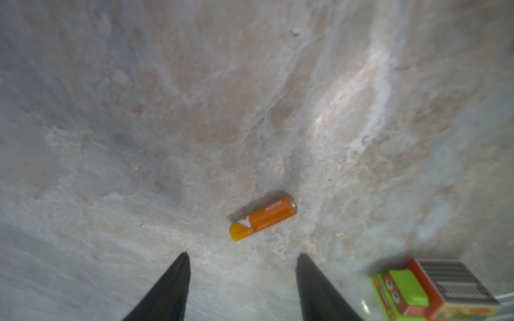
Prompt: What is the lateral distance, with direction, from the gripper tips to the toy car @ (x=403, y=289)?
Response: right 11 centimeters

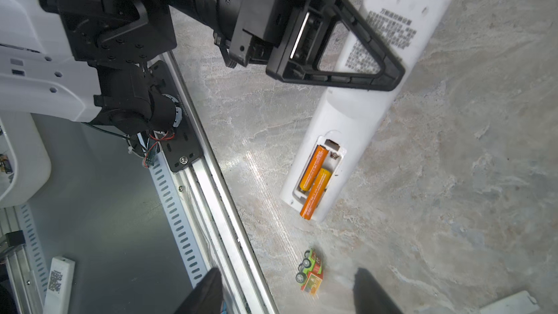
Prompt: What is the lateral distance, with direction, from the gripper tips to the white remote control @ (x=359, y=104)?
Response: right 5 centimeters

